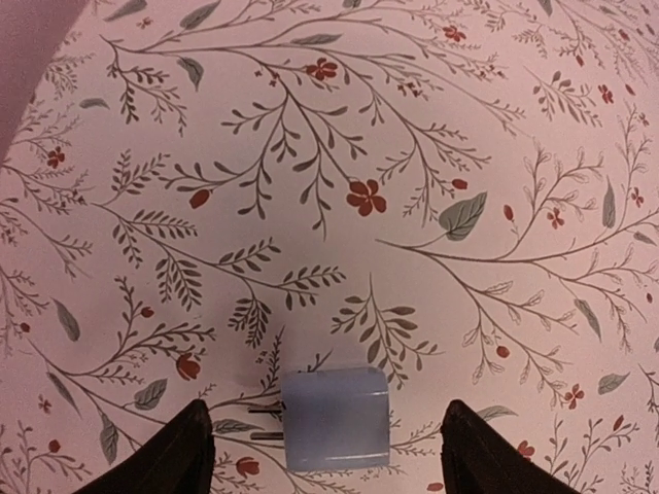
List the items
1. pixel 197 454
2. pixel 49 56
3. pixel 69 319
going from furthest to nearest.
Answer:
pixel 49 56, pixel 69 319, pixel 197 454

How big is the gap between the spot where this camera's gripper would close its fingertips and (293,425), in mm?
36

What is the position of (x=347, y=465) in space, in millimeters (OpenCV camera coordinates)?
(8, 90, 121)

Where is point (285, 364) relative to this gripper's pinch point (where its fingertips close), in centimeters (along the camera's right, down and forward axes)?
(-1.9, 0.3, 5.8)

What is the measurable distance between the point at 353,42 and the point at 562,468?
0.919 ft

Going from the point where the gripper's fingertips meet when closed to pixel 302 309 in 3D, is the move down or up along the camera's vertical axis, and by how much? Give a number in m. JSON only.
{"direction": "up", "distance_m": 0.022}

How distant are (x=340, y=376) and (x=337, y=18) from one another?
0.194 m

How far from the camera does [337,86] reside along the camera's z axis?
17.3cm

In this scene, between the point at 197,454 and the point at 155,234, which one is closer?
the point at 197,454

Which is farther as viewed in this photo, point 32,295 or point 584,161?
point 584,161

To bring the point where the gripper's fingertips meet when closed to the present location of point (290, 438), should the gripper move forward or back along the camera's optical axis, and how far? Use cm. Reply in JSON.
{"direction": "forward", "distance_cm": 2.8}

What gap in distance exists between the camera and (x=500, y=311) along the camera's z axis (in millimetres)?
159

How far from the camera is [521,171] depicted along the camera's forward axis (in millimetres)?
171

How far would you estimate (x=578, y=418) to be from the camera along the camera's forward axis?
15.1cm

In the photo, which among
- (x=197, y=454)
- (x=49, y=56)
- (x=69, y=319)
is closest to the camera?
(x=197, y=454)

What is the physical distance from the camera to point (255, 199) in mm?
162

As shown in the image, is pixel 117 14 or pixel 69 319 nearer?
pixel 69 319

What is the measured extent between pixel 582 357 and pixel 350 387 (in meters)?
0.140

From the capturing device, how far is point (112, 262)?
154 millimetres

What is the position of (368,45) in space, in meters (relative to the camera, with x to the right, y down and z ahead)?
(0.024, -0.112, 0.179)

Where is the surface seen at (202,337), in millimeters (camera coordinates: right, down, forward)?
(-57, 44, 151)

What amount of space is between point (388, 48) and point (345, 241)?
0.115 metres

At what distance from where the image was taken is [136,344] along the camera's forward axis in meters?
0.148

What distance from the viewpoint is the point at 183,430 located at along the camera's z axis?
74 millimetres

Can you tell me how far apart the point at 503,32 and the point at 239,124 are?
0.183 m

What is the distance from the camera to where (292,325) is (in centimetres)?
15.4

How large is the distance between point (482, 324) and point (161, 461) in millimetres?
148
